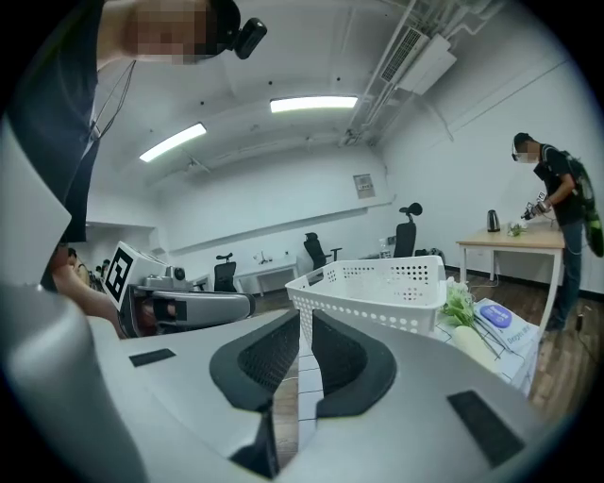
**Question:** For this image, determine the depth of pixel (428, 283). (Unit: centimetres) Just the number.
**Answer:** 30.6

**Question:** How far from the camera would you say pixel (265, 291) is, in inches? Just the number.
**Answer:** 119.9

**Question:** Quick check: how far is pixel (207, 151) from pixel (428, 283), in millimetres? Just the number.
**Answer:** 3674

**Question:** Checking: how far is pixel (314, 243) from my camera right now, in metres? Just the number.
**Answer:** 2.740

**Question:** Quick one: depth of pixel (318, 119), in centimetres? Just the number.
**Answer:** 228.1

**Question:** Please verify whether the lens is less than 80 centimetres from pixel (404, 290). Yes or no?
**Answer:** yes

